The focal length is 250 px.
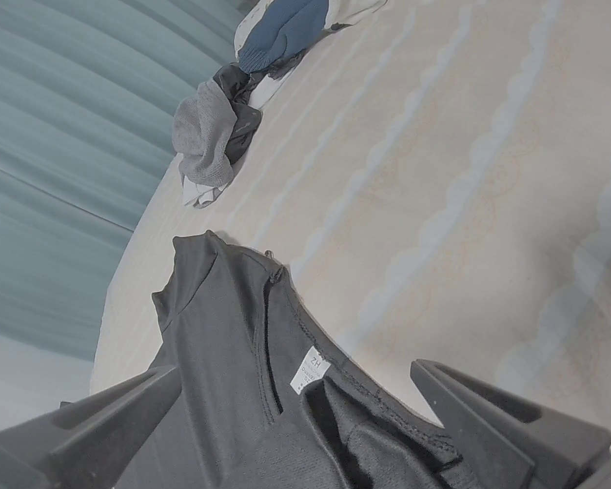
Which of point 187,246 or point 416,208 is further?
point 187,246

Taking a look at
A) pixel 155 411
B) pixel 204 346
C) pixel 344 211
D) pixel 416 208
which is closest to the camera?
pixel 155 411

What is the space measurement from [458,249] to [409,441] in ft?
0.324

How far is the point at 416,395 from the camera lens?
108mm

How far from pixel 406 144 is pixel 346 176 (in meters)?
0.055

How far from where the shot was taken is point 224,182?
0.379 metres

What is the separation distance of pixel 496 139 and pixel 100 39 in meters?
1.750

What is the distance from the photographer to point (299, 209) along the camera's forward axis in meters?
0.234

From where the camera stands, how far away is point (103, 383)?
0.622 m

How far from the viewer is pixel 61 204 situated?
118.3 centimetres

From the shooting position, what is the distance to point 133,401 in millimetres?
58

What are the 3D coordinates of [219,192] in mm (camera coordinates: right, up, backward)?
(-142, 86, -399)

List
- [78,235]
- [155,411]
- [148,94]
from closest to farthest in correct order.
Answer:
[155,411]
[148,94]
[78,235]

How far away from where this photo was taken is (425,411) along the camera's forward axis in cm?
10.2

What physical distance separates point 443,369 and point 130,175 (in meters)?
1.739

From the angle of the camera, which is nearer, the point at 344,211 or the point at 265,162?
the point at 344,211

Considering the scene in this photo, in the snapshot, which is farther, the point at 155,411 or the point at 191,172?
the point at 191,172

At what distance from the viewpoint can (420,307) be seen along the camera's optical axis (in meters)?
0.126

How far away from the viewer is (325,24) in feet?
1.113

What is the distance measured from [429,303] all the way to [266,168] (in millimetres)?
257

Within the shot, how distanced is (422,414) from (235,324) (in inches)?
7.05

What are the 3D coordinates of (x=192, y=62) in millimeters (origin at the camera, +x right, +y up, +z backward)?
(-630, 1041, -1165)

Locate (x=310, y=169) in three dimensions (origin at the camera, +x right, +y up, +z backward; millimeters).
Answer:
(5, 75, -246)
